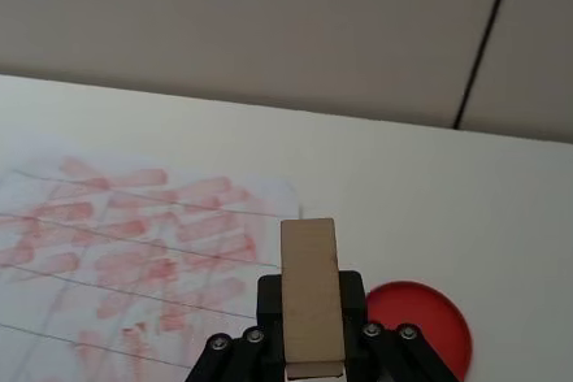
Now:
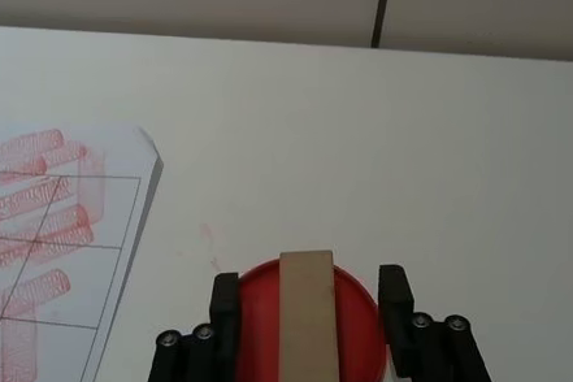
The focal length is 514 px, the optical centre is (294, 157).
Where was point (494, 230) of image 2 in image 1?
[551, 275]
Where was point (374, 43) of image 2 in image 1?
[456, 124]
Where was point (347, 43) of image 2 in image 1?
[435, 122]
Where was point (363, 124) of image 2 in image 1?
[450, 187]
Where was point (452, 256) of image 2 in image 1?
[519, 291]
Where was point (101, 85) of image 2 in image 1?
[254, 145]
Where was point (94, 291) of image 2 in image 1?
hidden
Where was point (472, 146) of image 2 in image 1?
[535, 210]
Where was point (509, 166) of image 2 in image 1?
[564, 227]
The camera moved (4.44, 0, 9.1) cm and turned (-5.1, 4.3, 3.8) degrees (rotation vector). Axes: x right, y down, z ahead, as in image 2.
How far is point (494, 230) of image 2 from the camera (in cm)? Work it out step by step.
Same point in image 1: (551, 275)
Lens distortion: small
Without the rotation = (551, 275) rotated by (5.1, -4.3, -3.8) degrees = (506, 209)
Shift in y = 209 − 230 = -21 px
Pixels from centre = 209 − 157 = 52 px
Depth = (focal length × move down − pixels from centre × move ahead) ÷ shift = (514 × 0 − 52 × 9.1) ÷ (-21) = (0 − 473.2) ÷ (-21) = -473.2 ÷ (-21) = 22.5 cm
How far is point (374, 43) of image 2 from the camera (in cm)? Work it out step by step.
Same point in image 1: (456, 124)
Lens distortion: small
Without the rotation = (456, 124) rotated by (5.1, -4.3, -3.8) degrees = (412, 69)
Shift in x = 412 − 374 = 38 px
Pixels from centre = 412 − 294 = 118 px
Depth = (focal length × move right − pixels from centre × move ahead) ÷ shift = (514 × 4.44 − 118 × 9.1) ÷ 38 = (2282.16 − 1073.8) ÷ 38 = 1208.36 ÷ 38 = 31.8 cm
